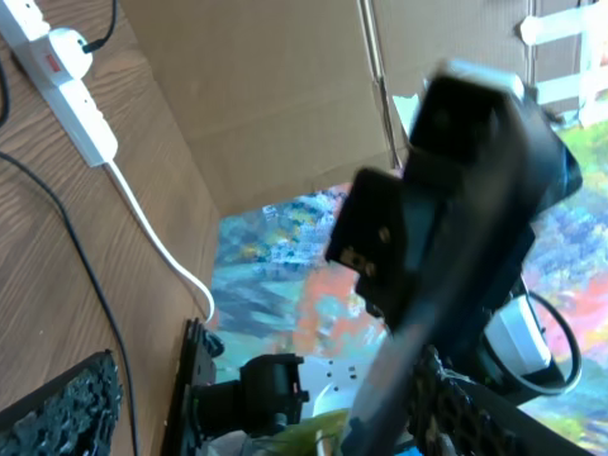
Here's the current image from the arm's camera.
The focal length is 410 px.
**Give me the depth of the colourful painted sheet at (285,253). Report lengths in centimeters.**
about 112.9 cm

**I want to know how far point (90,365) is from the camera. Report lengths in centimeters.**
about 8.0 cm

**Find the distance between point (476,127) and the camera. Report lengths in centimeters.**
about 20.4 cm

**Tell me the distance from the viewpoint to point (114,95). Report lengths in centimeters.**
about 61.0 cm

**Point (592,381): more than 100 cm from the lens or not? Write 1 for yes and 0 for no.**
1

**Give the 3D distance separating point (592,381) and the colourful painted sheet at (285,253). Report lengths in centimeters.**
about 128.8 cm

